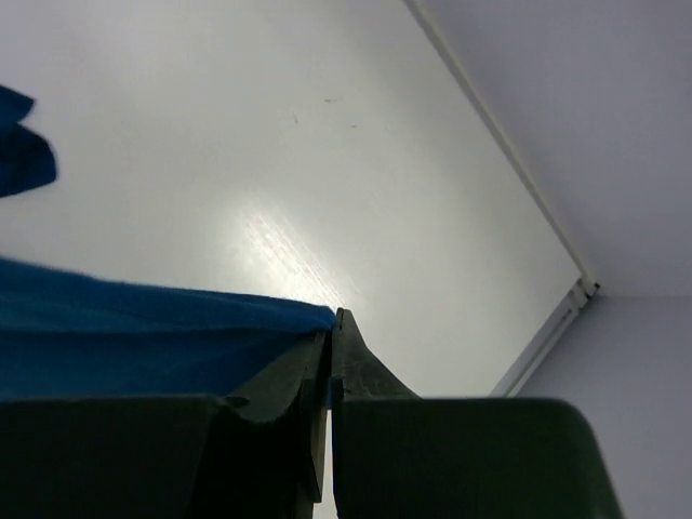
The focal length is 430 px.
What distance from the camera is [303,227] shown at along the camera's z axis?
1.678 feet

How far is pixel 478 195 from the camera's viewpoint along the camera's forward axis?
624 millimetres

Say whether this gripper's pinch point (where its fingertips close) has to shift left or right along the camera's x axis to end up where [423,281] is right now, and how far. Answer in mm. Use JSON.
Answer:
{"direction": "right", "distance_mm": 106}

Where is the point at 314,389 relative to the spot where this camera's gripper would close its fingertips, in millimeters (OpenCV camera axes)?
(-1, 6, -66)

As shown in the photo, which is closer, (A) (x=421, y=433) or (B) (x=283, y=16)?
(A) (x=421, y=433)

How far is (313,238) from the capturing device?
516mm

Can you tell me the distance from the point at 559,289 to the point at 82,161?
0.67 m

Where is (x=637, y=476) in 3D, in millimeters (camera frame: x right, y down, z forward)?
(308, 227, 450)

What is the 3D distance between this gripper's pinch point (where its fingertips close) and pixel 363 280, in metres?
0.39

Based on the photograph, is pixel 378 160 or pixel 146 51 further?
pixel 378 160

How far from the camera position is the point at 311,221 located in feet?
1.69

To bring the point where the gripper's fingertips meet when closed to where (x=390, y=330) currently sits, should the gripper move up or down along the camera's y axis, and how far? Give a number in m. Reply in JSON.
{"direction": "down", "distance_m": 0.068}

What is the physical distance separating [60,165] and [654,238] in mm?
727

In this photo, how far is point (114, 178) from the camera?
1.424ft

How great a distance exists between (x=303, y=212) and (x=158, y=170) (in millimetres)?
164

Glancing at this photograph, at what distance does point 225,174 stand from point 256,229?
0.231ft

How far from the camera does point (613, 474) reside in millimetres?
466

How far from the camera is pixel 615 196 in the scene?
1.912 feet

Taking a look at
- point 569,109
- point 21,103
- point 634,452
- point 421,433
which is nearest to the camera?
point 421,433

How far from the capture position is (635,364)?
566 millimetres

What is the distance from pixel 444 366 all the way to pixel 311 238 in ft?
0.83

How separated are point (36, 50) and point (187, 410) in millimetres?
528

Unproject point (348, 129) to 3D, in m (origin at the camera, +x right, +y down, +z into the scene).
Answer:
(0.001, -0.170, 0.545)

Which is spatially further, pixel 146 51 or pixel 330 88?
pixel 330 88

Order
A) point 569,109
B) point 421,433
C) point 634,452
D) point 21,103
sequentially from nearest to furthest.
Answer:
point 421,433, point 21,103, point 634,452, point 569,109

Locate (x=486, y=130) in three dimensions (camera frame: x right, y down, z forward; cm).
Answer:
(20.7, -19.9, 64.0)

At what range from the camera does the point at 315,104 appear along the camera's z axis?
0.53 metres
